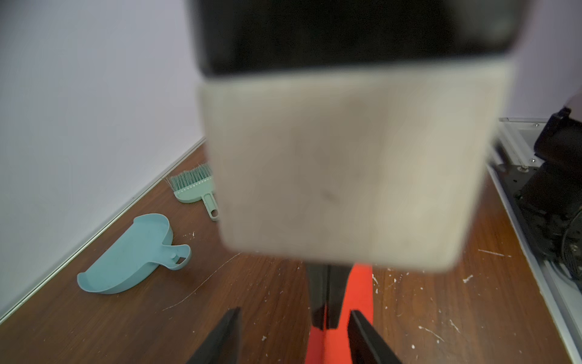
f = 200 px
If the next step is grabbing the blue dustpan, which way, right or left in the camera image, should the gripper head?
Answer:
left
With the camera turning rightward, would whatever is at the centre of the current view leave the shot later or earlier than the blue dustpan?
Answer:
later
